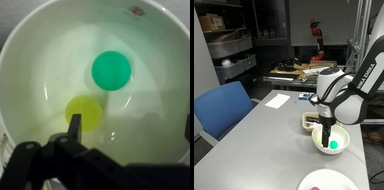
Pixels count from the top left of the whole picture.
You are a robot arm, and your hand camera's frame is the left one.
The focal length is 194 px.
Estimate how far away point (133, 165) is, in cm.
9.7
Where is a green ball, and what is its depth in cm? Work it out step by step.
Position in the image: (111, 71)
Endpoints: (111, 50), (111, 90)
Size in the image = 90 - 50 = 40 px
Real size ~ 4.3 cm
Depth = focal length * real size / size in the image = 194 * 4.3 / 40 = 20.9 cm
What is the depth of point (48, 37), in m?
0.187
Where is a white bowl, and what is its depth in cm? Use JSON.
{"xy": [44, 66], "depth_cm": 21.0}
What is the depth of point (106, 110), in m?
0.234
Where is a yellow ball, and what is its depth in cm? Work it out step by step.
Position in the image: (90, 115)
Endpoints: (68, 102), (99, 121)
Size in the image = sqrt((99 - 68)**2 + (121 - 102)**2) = 36 px
Real size ~ 4.2 cm
Depth = focal length * real size / size in the image = 194 * 4.2 / 36 = 22.6 cm
